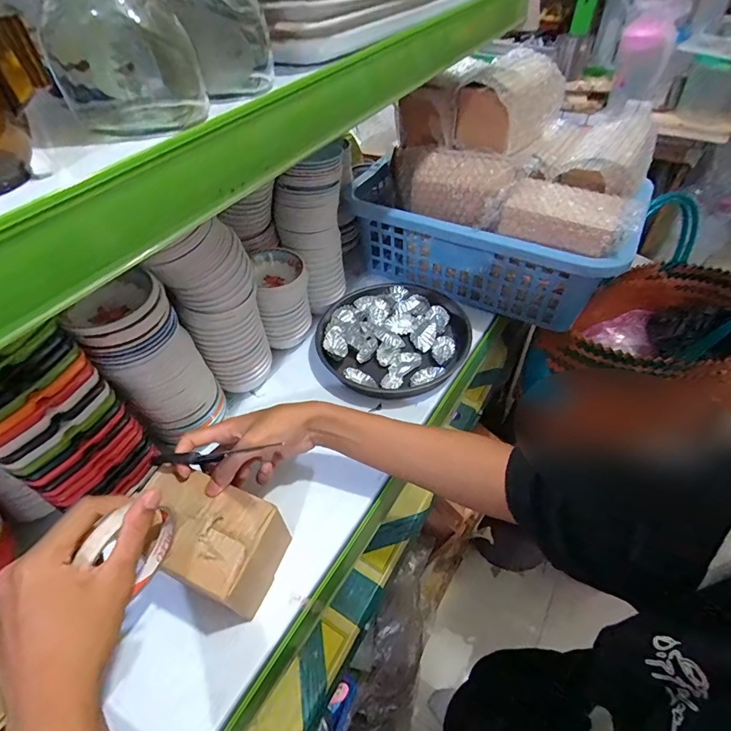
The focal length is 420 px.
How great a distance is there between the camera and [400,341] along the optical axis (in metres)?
0.61

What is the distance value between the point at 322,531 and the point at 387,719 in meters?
0.77

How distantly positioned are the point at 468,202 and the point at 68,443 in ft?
1.73

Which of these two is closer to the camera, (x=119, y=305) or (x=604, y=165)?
(x=119, y=305)

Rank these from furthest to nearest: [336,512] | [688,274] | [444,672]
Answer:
1. [444,672]
2. [688,274]
3. [336,512]

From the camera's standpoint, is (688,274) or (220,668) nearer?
(220,668)

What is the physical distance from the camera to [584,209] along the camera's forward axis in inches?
20.02

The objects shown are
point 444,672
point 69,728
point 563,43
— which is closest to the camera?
point 69,728

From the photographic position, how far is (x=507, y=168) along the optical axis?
0.53 m

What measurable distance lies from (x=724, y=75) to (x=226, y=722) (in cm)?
187.9

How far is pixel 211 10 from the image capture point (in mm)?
273

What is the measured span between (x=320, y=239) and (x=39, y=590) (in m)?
0.48

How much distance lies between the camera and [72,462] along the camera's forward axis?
1.234ft

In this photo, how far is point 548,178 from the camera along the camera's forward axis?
562 millimetres

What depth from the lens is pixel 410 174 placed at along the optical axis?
0.59m

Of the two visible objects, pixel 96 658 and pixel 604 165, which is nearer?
pixel 96 658

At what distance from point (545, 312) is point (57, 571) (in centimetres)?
60.2

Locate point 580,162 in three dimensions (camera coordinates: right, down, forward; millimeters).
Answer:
(279, -264, 540)

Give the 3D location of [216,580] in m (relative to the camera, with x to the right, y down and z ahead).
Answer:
(-0.121, 0.175, 0.339)

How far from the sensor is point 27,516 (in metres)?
0.44

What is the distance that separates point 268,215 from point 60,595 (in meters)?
0.46

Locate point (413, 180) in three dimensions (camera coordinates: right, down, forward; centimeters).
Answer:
(6.7, -26.1, 58.7)

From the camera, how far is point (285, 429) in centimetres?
40.4
